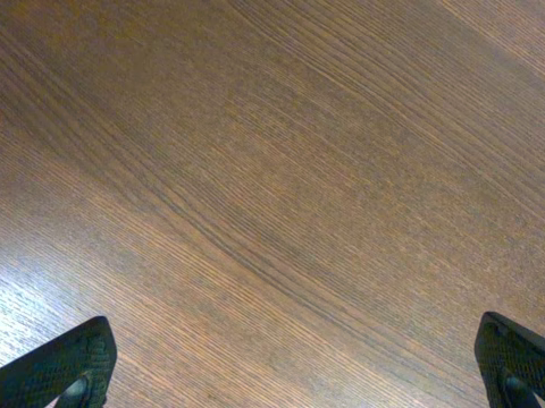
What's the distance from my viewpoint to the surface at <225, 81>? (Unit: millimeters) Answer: 300
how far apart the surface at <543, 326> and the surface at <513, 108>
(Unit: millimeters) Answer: 182
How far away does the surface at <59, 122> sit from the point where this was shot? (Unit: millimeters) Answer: 300
